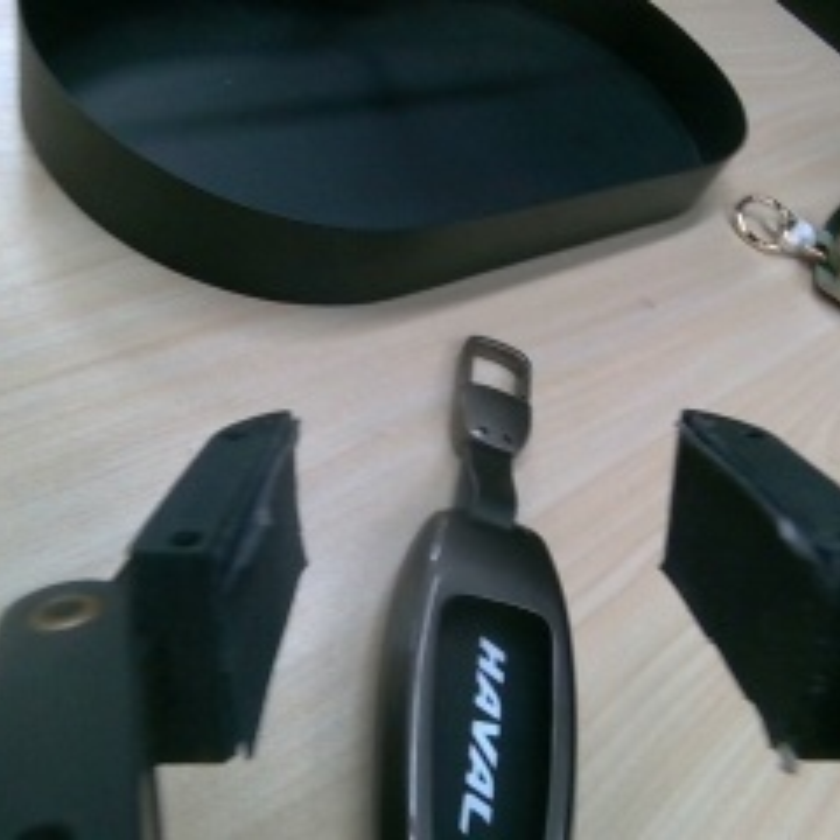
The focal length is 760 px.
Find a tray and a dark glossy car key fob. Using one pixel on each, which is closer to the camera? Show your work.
Tray: at (337, 152), depth ≈ 25.3 cm
Dark glossy car key fob: at (477, 656), depth ≈ 15.0 cm
Depths: 15.0 < 25.3
Closer: dark glossy car key fob
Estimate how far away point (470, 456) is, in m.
0.188
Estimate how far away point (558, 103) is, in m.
0.328
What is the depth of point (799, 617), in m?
0.074
